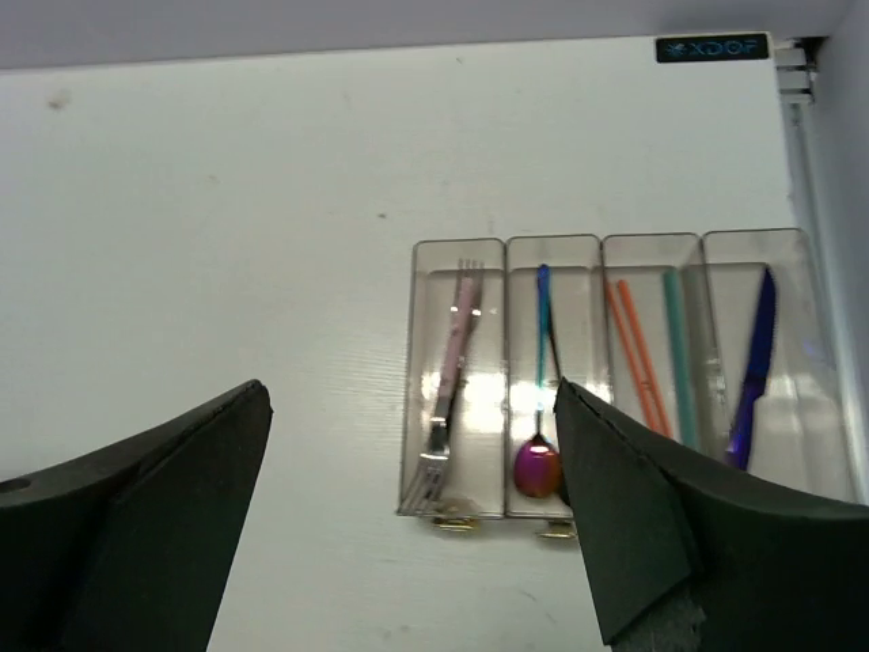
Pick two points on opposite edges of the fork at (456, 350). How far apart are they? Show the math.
Actual span ≈ 23.0 cm
Edge pixels: (418, 514), (478, 262)
Apparent span = √((478 - 418)² + (514 - 262)²) = 259 px
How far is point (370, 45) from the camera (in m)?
0.61
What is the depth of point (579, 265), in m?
0.49
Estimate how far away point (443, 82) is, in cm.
58.2
